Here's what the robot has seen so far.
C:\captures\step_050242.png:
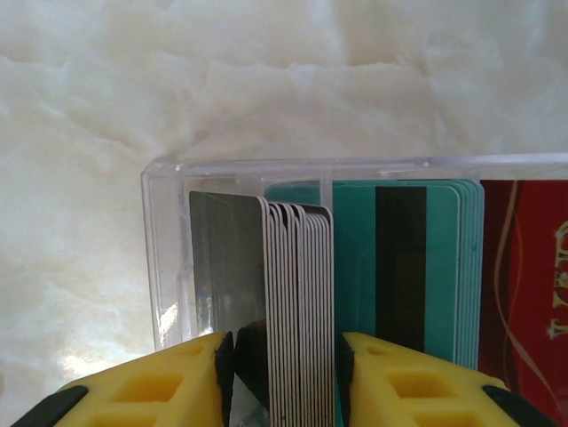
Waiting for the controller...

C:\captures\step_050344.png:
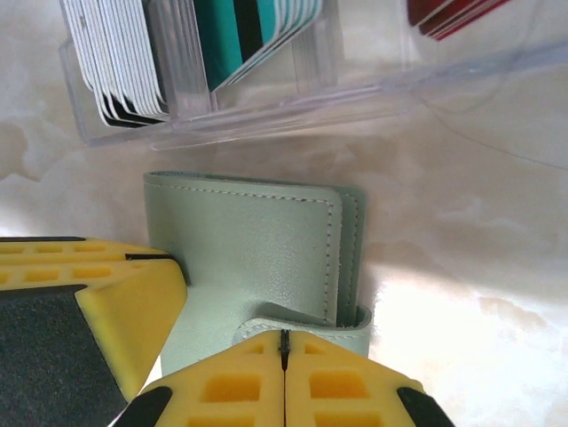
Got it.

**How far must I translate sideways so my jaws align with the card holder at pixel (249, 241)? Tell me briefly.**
0.4 inches left or so.

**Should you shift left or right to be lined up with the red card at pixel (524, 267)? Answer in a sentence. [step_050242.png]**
The answer is right.

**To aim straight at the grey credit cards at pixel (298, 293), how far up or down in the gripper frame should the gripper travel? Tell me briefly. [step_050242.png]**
Should be 1.0 inches up.

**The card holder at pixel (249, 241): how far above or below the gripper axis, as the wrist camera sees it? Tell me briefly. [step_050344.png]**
Just 0.7 inches up.

